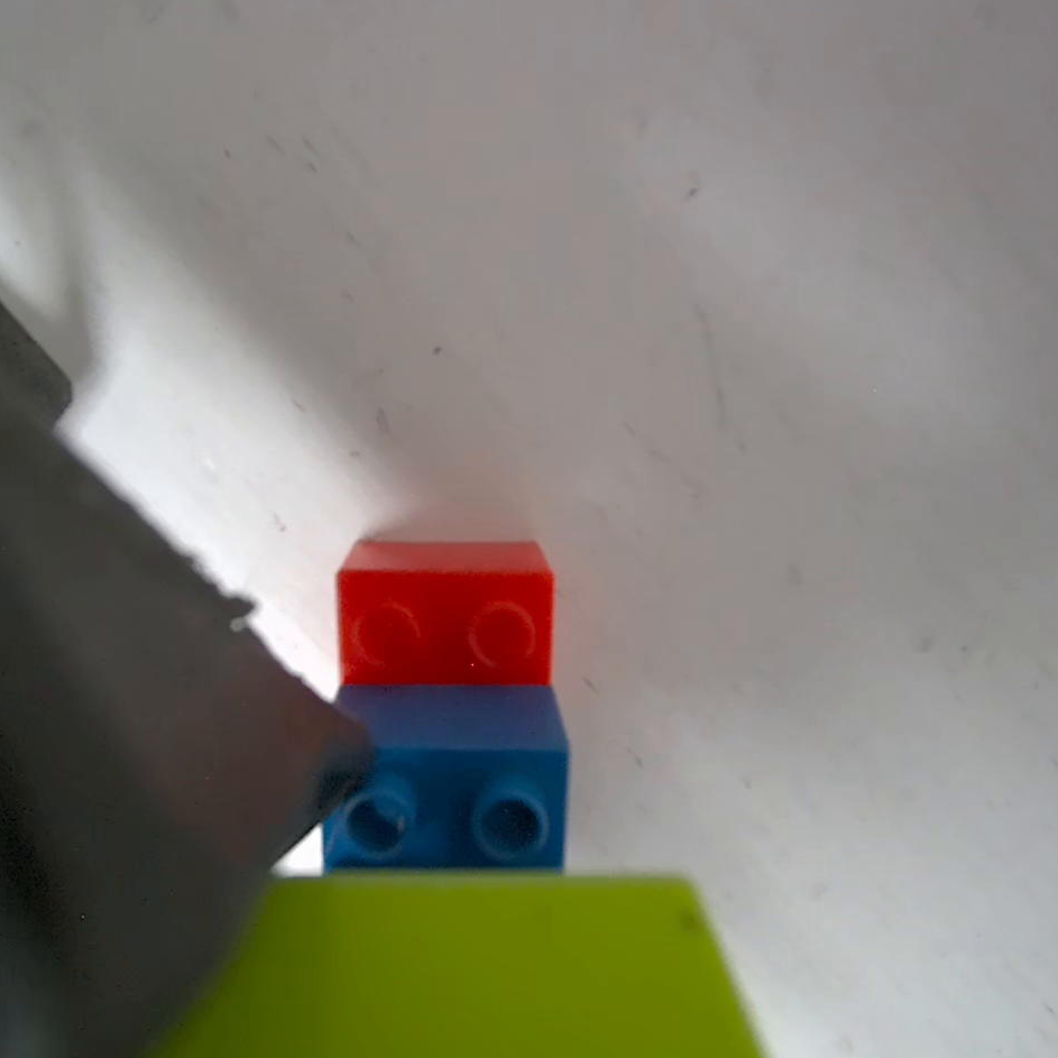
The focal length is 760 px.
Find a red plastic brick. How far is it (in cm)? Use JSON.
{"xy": [447, 612], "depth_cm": 10.8}
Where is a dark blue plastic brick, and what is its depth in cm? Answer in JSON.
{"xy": [462, 793], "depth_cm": 9.3}
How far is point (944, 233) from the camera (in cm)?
10.9
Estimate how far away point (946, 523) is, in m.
0.120
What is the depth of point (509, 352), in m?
0.113
